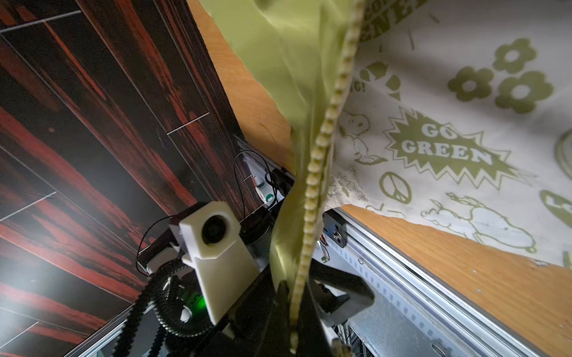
line length pixel (228,283) to pixel (427,63) (mm): 194
Distance (pixel (498,229), pixel (463,237)) (mm): 26
depth offset pixel (186,182) relative to pixel (427,63) (mm): 438
pixel (229,262) z distance from camera (mm): 155
distance camera to pixel (463,237) (mm): 155
